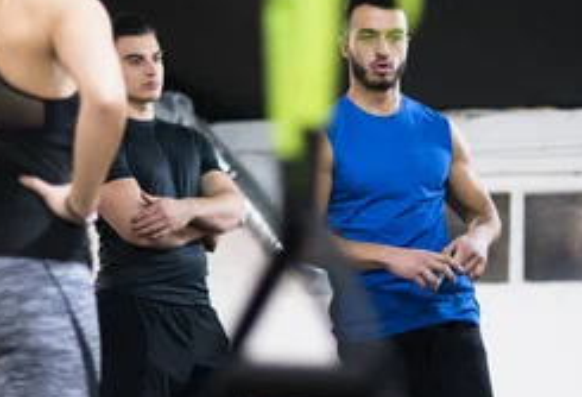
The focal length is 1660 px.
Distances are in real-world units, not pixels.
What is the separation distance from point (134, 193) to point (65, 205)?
1137 millimetres

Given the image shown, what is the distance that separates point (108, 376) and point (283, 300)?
1799 mm

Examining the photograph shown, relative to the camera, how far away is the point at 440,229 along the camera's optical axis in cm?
319

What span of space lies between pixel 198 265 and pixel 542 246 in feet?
14.7

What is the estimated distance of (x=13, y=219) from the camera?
6.24 feet

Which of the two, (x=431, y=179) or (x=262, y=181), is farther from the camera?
(x=262, y=181)

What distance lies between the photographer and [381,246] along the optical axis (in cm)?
296

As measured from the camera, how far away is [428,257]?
2789 mm

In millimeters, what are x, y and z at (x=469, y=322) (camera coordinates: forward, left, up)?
(3118, -336, -233)

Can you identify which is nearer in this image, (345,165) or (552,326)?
(345,165)

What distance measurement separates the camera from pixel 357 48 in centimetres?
299

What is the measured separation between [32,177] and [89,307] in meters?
0.17

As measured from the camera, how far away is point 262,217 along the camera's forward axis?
7476 millimetres

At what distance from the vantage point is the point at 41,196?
75.2 inches

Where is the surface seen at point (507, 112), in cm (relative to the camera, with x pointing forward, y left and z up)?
(773, -101, 40)

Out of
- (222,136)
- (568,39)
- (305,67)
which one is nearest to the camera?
(305,67)

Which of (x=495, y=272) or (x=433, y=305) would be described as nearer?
(x=433, y=305)

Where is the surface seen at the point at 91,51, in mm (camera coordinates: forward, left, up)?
(1870, 225, 166)

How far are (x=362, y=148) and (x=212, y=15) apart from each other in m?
3.77

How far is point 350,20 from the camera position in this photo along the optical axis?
2.97 metres

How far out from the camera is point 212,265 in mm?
8196

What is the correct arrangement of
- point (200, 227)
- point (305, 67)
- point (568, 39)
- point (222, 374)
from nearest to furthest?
1. point (305, 67)
2. point (222, 374)
3. point (200, 227)
4. point (568, 39)

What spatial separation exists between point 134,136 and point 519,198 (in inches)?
183
